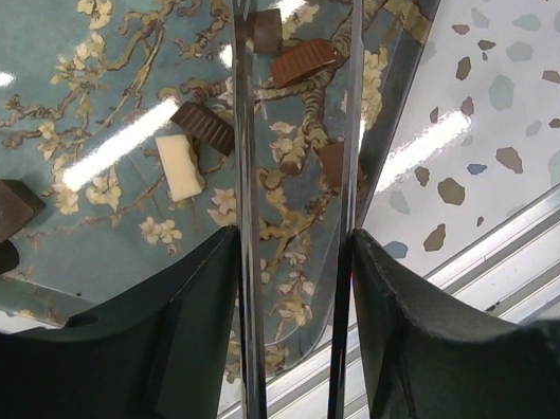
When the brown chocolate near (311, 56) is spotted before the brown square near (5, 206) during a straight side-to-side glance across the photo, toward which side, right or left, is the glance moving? Left
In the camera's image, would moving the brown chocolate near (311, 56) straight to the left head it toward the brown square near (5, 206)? Yes
